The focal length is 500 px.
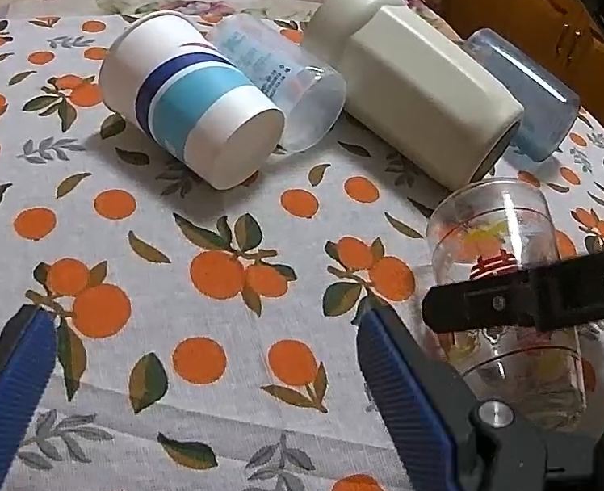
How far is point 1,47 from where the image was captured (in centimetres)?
30.3

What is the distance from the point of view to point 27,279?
7.38 inches

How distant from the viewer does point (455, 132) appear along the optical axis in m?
0.261

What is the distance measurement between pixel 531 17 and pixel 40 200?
5.844 ft

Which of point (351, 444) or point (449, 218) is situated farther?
point (449, 218)

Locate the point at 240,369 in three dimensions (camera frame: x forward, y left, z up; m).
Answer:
(0.190, 0.023, -0.049)

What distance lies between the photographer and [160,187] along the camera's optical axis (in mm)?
245

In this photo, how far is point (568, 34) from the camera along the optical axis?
1375 millimetres

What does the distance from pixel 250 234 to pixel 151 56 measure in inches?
4.01

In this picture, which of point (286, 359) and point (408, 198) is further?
point (408, 198)

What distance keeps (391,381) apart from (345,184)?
0.619 feet

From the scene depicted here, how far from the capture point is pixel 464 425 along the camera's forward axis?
8.3cm

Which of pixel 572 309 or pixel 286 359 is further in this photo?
pixel 286 359

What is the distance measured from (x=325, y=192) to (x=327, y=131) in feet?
0.163

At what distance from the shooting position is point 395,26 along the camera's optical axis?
0.273m

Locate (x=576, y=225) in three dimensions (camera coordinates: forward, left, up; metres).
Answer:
(0.316, -0.197, 0.008)

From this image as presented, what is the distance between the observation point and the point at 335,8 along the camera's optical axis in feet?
0.906

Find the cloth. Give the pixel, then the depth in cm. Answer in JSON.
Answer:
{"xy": [84, 421], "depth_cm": 15.7}
